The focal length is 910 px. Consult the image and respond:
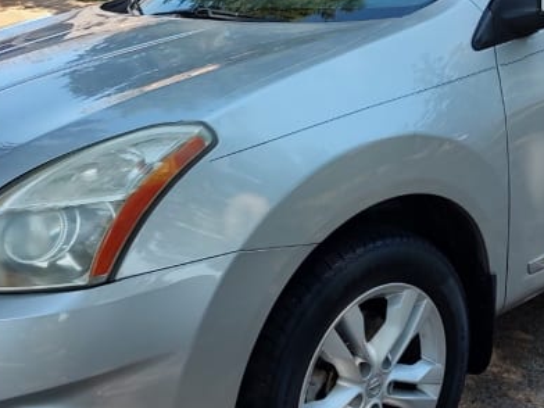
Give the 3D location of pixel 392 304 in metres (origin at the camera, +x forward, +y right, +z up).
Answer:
(2.34, 0.31, -0.26)

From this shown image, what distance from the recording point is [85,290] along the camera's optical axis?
1.83m

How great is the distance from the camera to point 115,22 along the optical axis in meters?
3.13

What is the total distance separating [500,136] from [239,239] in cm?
92

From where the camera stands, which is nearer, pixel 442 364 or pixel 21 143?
pixel 21 143

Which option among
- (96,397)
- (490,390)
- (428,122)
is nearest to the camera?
(96,397)

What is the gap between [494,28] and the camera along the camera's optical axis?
249 cm

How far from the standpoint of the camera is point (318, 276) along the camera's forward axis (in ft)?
6.90

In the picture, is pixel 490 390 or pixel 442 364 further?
pixel 490 390

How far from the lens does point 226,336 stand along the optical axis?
1.94 meters

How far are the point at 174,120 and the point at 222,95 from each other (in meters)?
0.14

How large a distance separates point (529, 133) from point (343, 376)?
2.89ft

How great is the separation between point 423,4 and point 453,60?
222 millimetres

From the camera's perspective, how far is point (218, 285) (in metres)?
1.90

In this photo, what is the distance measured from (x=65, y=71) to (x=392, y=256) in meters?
1.03

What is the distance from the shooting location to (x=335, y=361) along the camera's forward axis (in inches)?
87.4

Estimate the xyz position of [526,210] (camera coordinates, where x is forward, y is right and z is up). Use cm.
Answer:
(260, 73, -2)

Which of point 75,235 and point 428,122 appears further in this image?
point 428,122

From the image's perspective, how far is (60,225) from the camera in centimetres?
189

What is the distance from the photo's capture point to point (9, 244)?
1.87 meters

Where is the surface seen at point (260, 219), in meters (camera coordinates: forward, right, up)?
(1.95, -0.02, -0.03)

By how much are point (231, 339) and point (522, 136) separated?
109cm

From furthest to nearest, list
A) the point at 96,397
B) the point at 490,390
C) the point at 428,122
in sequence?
the point at 490,390 > the point at 428,122 > the point at 96,397
